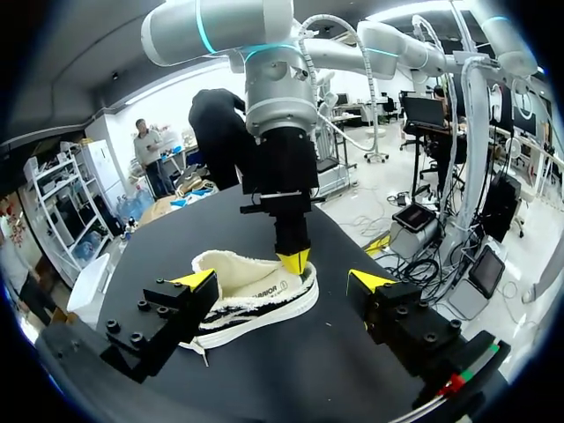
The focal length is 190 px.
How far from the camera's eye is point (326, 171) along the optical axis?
5.838 ft

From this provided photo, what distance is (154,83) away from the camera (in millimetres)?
2825

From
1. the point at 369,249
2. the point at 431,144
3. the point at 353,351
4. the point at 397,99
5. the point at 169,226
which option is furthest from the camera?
the point at 397,99

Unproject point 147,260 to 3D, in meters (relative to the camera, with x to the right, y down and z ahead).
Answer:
(-0.404, 0.158, 0.430)

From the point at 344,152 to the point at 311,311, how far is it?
7.893 feet

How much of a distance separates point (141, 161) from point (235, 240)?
294.8 centimetres

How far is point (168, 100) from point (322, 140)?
385.2 centimetres

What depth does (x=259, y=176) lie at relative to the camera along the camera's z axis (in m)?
0.235

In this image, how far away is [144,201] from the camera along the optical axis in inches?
83.65

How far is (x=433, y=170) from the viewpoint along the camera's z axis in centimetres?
172.0

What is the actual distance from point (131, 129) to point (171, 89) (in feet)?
4.406

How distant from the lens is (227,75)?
11.513ft

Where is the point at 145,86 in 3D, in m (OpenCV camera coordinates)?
(-3.228, -2.824, 2.754)

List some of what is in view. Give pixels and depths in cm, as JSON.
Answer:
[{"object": "shoe", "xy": [251, 304], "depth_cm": 19.0}]

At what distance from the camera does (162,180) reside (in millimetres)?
2679

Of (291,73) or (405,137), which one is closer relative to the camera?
(291,73)

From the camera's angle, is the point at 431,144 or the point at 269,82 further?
the point at 431,144

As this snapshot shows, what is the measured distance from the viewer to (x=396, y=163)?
2333mm
